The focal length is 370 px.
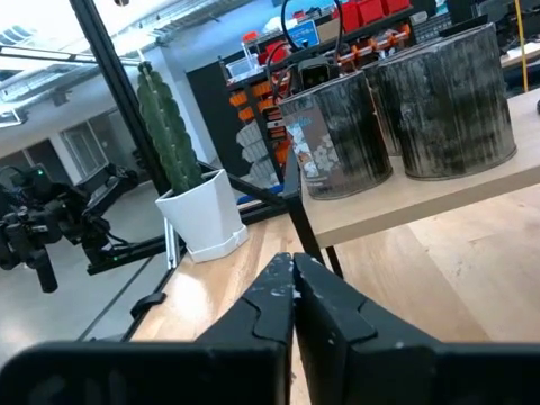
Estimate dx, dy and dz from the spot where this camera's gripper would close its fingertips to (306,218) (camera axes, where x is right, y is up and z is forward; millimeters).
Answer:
(19, 8, 138)

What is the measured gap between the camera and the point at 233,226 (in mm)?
694

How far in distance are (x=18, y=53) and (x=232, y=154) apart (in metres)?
2.501

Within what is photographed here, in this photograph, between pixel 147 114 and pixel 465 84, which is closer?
pixel 465 84

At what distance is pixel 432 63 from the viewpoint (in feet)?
0.770

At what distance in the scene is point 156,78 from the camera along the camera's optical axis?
639 mm

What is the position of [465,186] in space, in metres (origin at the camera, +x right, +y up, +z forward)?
(0.127, 0.011, 0.242)

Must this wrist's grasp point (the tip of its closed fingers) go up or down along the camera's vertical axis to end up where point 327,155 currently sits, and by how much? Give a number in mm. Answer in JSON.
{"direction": "up", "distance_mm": 57}

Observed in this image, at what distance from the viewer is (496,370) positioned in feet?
0.116

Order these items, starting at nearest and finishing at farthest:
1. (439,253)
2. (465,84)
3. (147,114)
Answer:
(465,84) < (439,253) < (147,114)

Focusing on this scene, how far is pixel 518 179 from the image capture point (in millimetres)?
233

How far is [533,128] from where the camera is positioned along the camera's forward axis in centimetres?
29.5

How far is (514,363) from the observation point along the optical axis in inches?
1.39

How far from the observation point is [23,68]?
4050 mm

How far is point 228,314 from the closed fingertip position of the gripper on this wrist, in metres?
0.044

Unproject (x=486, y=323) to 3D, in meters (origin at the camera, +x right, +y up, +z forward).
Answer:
(0.188, -0.105, 0.320)

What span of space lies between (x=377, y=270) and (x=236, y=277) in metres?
0.227

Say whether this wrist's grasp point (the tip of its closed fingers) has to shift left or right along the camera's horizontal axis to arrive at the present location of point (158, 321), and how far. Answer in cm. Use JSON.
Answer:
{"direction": "left", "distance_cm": 17.5}

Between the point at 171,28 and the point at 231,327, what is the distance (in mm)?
5284

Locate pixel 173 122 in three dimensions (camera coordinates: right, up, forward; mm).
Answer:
(-176, 146, 654)

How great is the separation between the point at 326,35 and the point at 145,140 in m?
1.806

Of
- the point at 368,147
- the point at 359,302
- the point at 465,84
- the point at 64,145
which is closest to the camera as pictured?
the point at 359,302

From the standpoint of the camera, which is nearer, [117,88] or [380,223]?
[380,223]

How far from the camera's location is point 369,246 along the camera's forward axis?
521 millimetres

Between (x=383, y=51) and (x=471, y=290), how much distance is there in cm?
212.2

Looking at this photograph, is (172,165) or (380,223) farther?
(172,165)

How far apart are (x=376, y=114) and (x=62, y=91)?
485.3 centimetres
